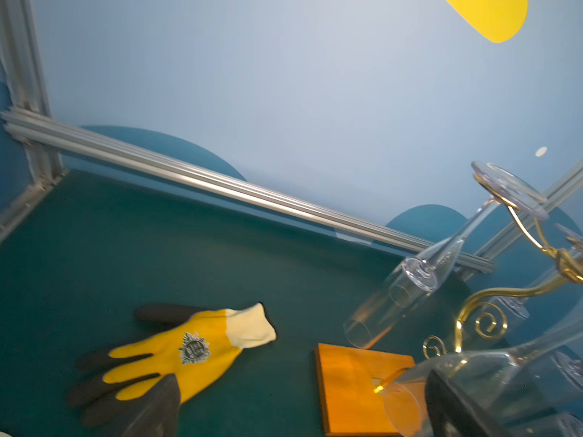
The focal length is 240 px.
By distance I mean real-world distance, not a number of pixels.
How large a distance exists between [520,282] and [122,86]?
1064 millimetres

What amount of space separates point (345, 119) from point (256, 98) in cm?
17.6

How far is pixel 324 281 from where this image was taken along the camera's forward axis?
524mm

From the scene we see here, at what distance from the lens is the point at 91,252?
383 millimetres

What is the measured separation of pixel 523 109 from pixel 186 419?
79.4cm

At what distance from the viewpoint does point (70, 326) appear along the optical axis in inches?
11.97

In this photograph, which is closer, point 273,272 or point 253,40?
point 253,40

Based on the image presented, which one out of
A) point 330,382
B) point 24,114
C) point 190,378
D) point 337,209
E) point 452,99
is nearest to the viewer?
point 190,378

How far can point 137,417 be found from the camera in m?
0.065

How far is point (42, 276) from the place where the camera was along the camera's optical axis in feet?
1.097

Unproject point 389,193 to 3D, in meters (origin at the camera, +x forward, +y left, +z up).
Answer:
(0.626, -0.253, 0.057)

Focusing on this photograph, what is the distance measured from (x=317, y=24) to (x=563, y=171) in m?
0.734

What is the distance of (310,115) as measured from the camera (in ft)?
1.609

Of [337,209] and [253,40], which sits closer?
[253,40]

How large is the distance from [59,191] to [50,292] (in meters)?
0.192

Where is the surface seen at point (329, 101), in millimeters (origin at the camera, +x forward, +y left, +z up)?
(478, -73, 204)

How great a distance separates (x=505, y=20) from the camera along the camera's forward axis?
0.425 meters

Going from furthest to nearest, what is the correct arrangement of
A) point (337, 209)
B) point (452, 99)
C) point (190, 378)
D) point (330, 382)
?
point (337, 209) > point (452, 99) > point (330, 382) > point (190, 378)

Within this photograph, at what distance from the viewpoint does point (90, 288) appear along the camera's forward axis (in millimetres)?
344

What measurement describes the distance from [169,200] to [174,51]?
0.813ft

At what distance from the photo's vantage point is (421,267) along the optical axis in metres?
0.259

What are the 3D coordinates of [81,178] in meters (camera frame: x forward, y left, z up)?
(0.478, 0.385, 0.068)
